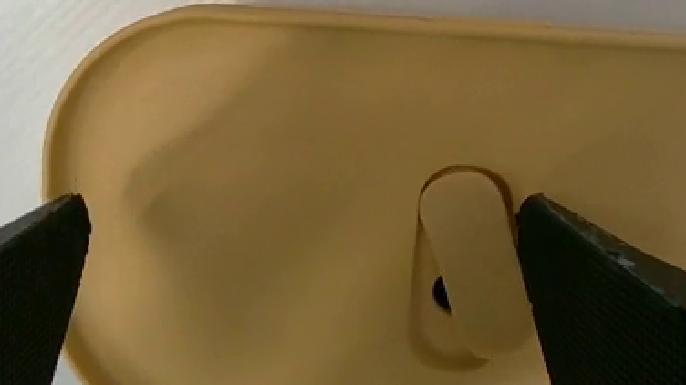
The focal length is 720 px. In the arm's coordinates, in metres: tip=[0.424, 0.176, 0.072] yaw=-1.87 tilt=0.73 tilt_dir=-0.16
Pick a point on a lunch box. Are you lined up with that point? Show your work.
Lunch box: at (261, 128)
Spot straight below the gripper: (301, 204)
Gap right in the image ≈ -0.008 m
Gap up in the image ≈ 0.016 m
Image right, in the arm's axes = (cos(yaw), sin(yaw)) = (cos(-1.87), sin(-1.87)) = (-0.295, -0.956)
Image up, in the arm's axes = (-sin(yaw), cos(yaw)) = (0.956, -0.295)
Move = gap right × image right + gap up × image up = -0.008 × (-0.295, -0.956) + 0.016 × (0.956, -0.295) = (0.018, 0.003) m
Goal = tip + move = (0.424, 0.176) + (0.018, 0.003) = (0.442, 0.179) m
Distance to move = √(0.018² + 0.003²) = 0.018 m
Lined up (within 0.02 m)? 0.018 < 0.02, so yes
